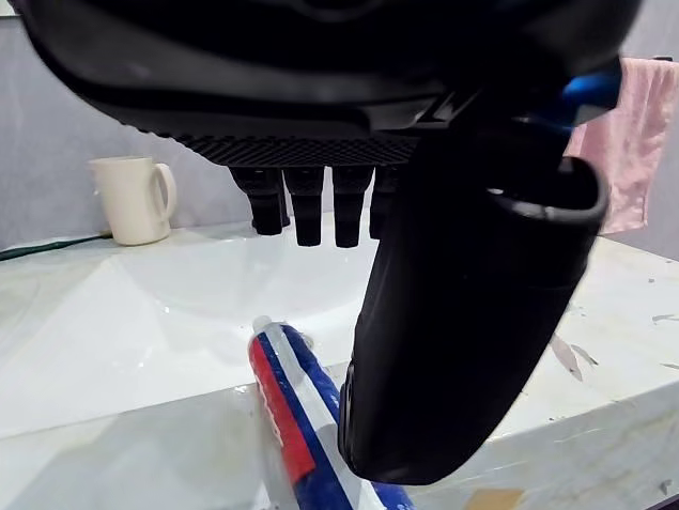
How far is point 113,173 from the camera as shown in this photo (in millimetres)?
437

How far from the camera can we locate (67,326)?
1.014 feet

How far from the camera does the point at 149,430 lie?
6.54 inches

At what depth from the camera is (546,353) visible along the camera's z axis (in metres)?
0.193

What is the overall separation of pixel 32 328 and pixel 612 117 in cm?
87.1

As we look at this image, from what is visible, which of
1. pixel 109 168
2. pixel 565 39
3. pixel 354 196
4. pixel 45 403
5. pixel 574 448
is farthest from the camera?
pixel 109 168

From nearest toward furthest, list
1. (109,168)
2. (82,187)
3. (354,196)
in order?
(354,196)
(109,168)
(82,187)

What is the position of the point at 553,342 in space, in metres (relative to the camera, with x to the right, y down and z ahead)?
(0.137, 0.056, 0.201)

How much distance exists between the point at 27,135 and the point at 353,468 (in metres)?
0.612

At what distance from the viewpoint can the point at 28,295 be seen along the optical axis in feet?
1.125

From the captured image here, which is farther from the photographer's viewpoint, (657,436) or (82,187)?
(82,187)

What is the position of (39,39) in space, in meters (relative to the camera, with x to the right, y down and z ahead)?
(-0.039, -0.028, 0.045)

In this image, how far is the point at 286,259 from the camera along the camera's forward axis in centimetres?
49.2

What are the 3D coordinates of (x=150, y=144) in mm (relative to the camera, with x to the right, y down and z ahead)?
(-275, -160, 501)

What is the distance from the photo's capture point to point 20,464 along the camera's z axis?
153 millimetres

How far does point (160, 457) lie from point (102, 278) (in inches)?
12.85

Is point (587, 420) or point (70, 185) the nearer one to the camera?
point (587, 420)

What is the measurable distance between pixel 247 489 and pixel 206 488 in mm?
17

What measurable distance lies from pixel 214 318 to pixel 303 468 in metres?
0.396

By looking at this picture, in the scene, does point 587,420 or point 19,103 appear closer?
point 587,420

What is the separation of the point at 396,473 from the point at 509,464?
125 millimetres

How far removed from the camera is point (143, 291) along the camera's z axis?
0.452 m

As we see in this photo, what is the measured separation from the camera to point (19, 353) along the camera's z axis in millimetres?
250
